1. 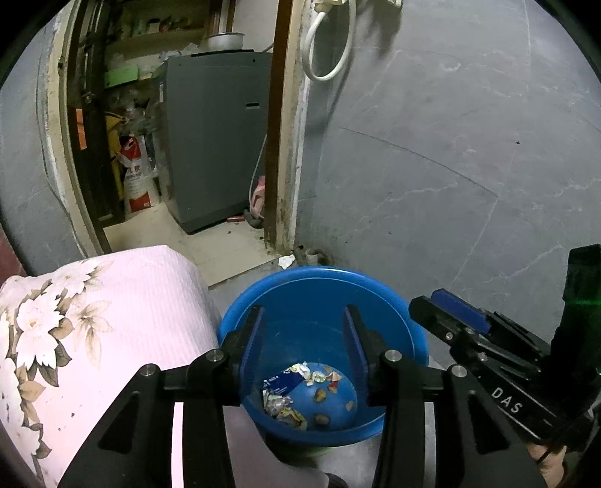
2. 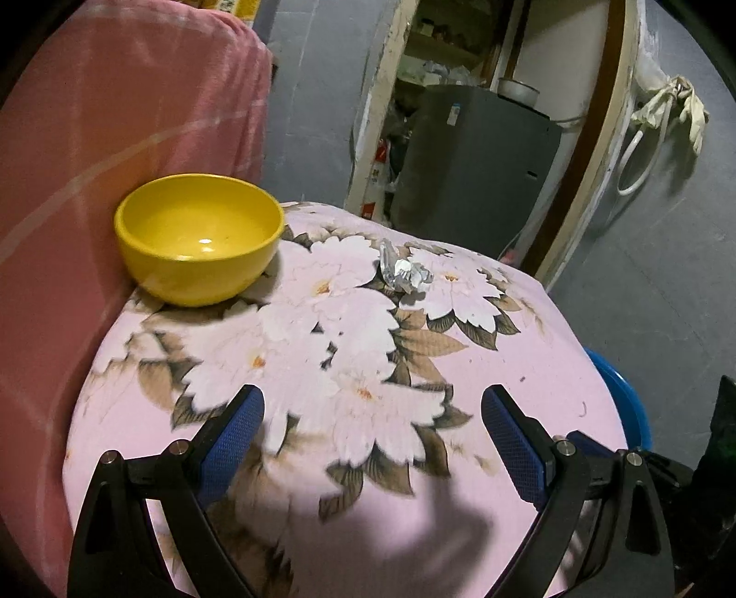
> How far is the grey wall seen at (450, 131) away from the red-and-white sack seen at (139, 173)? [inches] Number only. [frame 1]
60.7
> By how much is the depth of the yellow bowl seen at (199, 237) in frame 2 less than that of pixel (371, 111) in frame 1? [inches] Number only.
13.1
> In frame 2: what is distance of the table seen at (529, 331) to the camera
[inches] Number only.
9.5
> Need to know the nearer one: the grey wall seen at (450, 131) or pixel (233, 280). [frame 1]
grey wall seen at (450, 131)
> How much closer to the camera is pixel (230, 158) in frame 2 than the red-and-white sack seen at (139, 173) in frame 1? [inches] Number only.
31.1
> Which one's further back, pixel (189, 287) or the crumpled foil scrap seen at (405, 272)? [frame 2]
crumpled foil scrap seen at (405, 272)
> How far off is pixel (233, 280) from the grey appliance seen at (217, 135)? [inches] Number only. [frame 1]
24.6
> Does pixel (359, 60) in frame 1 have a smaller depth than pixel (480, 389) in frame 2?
no
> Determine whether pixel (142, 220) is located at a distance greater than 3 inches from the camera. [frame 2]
yes
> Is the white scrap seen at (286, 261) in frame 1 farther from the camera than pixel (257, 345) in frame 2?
yes
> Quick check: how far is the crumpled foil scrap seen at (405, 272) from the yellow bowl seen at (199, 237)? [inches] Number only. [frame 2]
7.7
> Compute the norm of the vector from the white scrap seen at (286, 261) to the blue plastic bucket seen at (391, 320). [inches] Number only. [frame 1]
26.9
